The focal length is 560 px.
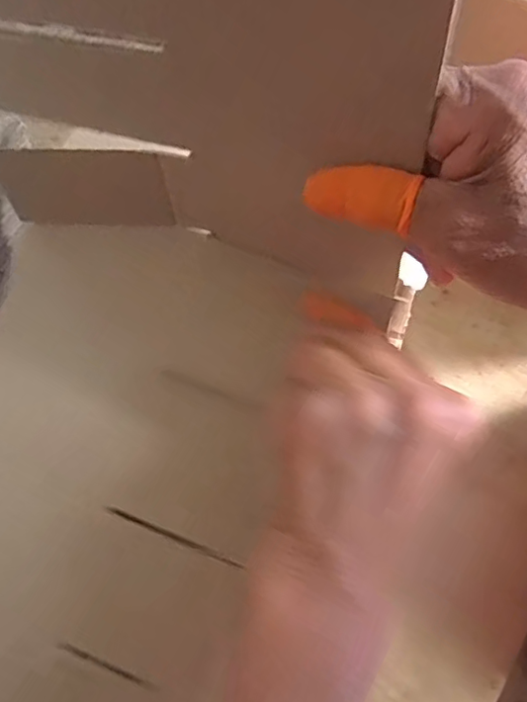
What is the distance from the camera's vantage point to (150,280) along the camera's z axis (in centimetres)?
29.4

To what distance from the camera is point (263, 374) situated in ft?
0.94

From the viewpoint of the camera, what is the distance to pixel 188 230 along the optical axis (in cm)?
28.8

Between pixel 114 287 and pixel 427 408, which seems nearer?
pixel 427 408

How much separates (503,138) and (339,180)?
0.06m

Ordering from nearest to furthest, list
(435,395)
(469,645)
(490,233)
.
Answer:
(490,233) → (435,395) → (469,645)

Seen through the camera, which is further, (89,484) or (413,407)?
(89,484)

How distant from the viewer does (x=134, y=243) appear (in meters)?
0.29

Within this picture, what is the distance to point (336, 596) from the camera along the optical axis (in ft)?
0.68

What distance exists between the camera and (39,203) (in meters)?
0.29

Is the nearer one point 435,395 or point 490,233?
point 490,233

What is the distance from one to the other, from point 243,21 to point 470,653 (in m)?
0.41

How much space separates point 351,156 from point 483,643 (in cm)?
35.1

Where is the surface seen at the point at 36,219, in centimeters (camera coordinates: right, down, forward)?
(-12.1, -6.9, 29.8)

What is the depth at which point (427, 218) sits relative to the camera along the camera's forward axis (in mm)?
202

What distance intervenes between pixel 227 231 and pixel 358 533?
0.512 ft

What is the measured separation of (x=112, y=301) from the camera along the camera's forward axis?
29.5cm

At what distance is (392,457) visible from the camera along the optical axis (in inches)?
8.11

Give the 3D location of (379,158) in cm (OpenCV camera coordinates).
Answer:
(4.4, -7.2, 21.4)

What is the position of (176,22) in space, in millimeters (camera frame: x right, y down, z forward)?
(-30, -113, 196)

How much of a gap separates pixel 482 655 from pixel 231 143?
1.227ft

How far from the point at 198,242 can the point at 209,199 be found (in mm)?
26

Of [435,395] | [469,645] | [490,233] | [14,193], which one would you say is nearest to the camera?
[490,233]
